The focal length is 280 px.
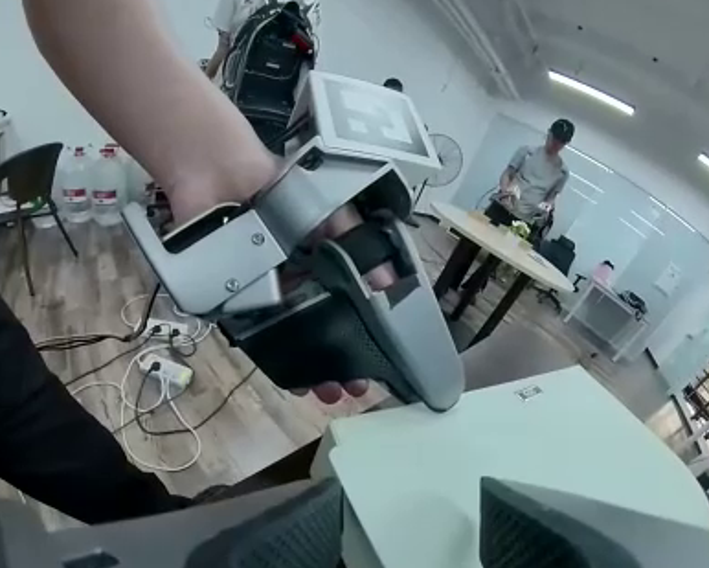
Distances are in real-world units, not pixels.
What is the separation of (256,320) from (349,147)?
9.8cm

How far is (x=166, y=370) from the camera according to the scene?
914mm

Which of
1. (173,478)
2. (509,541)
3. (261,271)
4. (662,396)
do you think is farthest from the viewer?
(662,396)

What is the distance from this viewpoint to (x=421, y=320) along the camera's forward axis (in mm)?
127

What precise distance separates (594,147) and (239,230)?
5.131 metres

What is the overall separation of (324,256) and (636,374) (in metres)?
4.796

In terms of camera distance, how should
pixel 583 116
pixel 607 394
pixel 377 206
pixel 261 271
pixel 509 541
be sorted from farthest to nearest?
1. pixel 583 116
2. pixel 607 394
3. pixel 377 206
4. pixel 261 271
5. pixel 509 541

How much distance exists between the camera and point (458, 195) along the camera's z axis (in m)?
4.737

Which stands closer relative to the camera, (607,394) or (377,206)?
(377,206)

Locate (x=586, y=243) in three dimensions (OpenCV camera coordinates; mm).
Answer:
(3479, -798, 3408)

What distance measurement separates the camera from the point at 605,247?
3.214 metres

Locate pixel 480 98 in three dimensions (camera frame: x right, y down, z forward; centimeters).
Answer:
(182.2, -303.2, 386.0)

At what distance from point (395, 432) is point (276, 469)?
8.3cm

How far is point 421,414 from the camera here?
0.133 meters

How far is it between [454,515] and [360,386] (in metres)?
0.090

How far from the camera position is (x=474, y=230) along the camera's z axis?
1.304 metres

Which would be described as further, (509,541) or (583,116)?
(583,116)

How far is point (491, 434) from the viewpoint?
128 millimetres

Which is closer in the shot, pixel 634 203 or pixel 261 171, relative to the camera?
pixel 261 171

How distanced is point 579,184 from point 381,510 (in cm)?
500.6

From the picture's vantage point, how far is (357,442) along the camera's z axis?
114 millimetres

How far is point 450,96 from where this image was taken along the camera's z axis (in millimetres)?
3568

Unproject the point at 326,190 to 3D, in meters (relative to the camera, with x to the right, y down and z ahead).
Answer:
(-0.012, -0.038, 0.114)
